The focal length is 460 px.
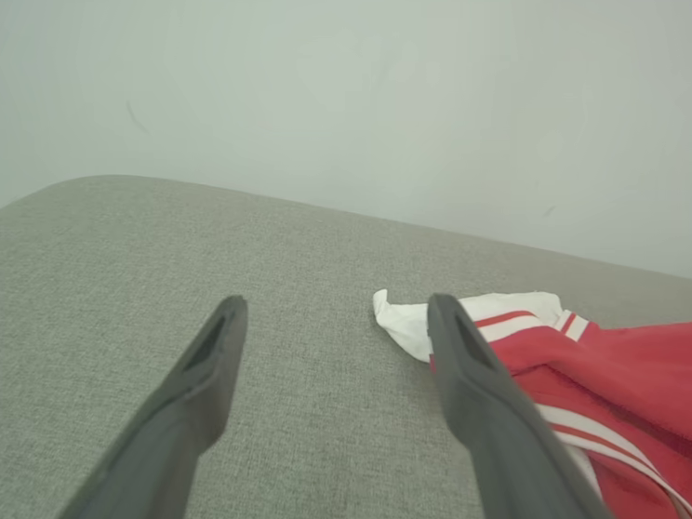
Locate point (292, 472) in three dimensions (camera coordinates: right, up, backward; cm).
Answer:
(-2.4, -9.5, -20.0)

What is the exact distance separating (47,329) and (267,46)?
422 millimetres

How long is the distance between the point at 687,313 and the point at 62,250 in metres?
0.504

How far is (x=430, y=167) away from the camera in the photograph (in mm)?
600

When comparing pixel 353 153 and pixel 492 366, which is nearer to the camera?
pixel 492 366

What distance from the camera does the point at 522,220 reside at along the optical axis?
630 mm

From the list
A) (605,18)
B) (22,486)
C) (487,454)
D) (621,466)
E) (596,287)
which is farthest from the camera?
(605,18)

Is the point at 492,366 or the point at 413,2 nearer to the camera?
the point at 492,366

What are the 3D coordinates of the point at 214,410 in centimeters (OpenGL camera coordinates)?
(-2.4, -2.7, -8.1)

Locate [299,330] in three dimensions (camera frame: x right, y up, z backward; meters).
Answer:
(-0.028, -0.043, -0.273)

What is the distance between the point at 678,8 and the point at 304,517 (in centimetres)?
63.7

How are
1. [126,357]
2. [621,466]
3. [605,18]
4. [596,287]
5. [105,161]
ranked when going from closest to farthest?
[621,466], [126,357], [596,287], [605,18], [105,161]

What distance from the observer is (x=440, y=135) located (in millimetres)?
581

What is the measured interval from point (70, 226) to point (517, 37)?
50.6cm

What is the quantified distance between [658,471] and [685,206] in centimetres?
53.4

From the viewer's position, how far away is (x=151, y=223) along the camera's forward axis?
37.0 cm

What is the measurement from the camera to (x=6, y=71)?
1.858 feet

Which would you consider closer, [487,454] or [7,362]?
[487,454]

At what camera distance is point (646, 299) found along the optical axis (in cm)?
39.9

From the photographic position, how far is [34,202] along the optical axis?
0.398 meters

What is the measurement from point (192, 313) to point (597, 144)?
1.777 ft

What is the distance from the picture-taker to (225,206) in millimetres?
422

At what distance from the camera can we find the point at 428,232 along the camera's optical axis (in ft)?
1.455
